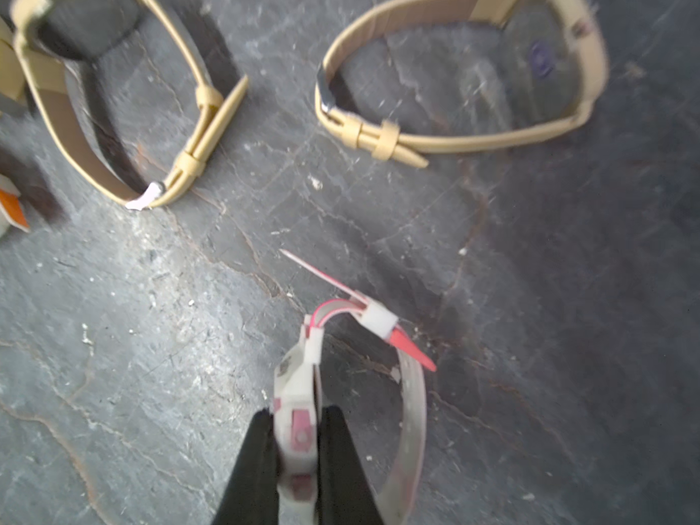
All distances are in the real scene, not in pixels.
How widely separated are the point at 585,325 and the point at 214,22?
16.7cm

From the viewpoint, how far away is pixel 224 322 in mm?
123

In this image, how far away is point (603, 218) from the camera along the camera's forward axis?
0.442 feet

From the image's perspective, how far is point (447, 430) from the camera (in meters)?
0.136

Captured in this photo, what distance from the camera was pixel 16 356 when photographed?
0.115 m

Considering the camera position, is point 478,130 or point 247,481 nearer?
point 247,481

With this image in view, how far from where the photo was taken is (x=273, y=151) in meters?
0.119

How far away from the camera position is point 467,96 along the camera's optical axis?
0.125 metres

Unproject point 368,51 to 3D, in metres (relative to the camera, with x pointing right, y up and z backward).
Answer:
(0.006, 0.070, -0.120)

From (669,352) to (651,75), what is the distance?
0.296ft

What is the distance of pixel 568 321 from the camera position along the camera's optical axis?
0.137 meters

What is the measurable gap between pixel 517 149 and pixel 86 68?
158 millimetres

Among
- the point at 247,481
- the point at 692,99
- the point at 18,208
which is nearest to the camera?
the point at 247,481

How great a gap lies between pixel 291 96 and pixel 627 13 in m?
0.117

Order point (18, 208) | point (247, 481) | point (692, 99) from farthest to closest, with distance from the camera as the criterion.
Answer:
point (692, 99) > point (18, 208) > point (247, 481)

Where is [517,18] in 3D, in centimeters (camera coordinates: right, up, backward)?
(5.2, 7.3, -11.5)

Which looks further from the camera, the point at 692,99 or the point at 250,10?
the point at 692,99

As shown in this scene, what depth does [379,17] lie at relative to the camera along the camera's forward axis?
109 millimetres

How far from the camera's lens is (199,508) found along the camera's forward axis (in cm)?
12.8

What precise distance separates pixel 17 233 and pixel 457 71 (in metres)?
0.172

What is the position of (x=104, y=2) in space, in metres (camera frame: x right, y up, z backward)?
(-0.078, 0.078, -0.094)

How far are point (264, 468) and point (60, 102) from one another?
122mm

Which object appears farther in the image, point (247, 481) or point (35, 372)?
point (35, 372)
